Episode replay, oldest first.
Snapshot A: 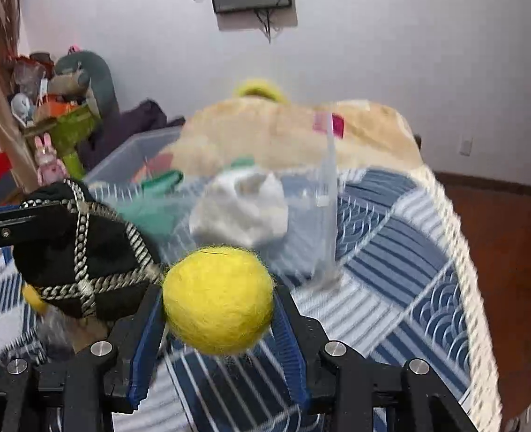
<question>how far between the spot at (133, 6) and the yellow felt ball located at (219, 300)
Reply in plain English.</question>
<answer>Looks like 1.76 m.</answer>
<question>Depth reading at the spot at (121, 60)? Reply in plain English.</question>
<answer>1.39 m from the camera.</answer>
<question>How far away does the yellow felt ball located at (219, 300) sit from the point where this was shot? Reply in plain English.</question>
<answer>Around 0.09 m.</answer>
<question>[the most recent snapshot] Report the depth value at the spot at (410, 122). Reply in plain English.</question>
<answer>About 1.39 m.</answer>
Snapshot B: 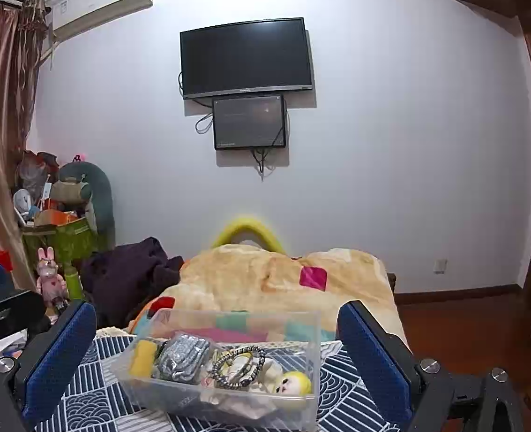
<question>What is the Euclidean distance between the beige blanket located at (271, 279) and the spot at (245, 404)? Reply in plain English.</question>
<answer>About 0.58 m apart.</answer>
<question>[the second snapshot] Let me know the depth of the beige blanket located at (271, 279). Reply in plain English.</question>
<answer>Somewhere near 0.84 m.</answer>
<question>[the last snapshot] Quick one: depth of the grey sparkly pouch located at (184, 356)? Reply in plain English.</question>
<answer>About 0.31 m from the camera.</answer>
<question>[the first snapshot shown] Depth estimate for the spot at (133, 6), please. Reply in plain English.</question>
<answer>The depth is 1.19 m.</answer>
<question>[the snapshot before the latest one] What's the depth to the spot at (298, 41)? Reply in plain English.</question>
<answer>1.25 m.</answer>
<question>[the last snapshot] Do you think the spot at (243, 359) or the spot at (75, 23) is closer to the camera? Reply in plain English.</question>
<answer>That's the spot at (243, 359).</answer>
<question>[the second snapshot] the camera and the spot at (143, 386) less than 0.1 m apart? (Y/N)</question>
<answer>N.</answer>
